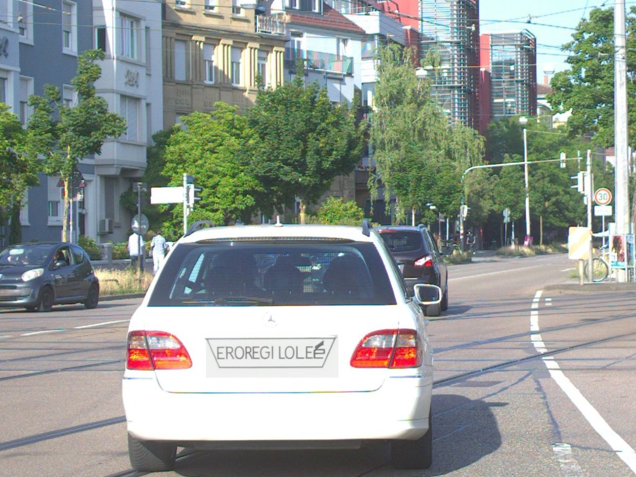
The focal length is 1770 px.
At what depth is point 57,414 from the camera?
1435 centimetres

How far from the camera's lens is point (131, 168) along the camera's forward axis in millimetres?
71679

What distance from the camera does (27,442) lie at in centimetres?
1241

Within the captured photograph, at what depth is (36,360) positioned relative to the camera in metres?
20.7

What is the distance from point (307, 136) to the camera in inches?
2550

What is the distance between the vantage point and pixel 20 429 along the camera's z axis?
44.0ft

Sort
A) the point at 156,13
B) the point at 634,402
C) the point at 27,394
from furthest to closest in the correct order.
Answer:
1. the point at 156,13
2. the point at 27,394
3. the point at 634,402

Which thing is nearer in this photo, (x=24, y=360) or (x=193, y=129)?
(x=24, y=360)

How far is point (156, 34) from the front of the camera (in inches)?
2932

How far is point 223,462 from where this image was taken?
30.5 feet

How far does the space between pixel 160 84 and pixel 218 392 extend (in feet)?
216

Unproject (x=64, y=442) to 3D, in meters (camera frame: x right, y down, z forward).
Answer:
(-1.76, 1.41, 12.39)

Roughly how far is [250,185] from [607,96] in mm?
14621

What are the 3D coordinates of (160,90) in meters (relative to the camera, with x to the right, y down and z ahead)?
(-6.60, -6.17, 74.50)

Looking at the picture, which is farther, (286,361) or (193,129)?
(193,129)

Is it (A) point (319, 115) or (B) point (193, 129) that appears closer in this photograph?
(A) point (319, 115)

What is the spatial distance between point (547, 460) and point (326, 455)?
247cm

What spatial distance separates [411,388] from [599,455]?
276 centimetres

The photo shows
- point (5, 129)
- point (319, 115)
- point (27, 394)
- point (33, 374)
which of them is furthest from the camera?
point (319, 115)

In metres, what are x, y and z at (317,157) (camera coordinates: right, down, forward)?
(-0.02, -2.97, 65.10)

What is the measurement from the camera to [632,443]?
39.4 ft

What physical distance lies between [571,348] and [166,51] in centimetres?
5826

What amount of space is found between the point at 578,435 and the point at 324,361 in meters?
3.73
